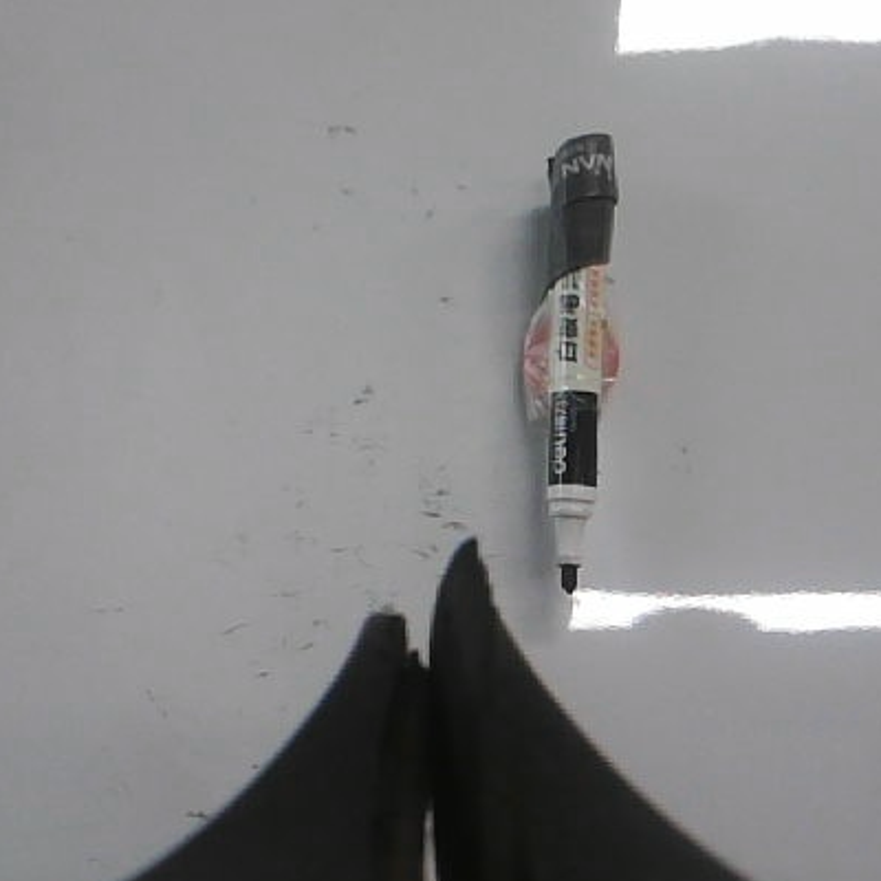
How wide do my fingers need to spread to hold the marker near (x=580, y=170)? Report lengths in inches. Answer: 0.6
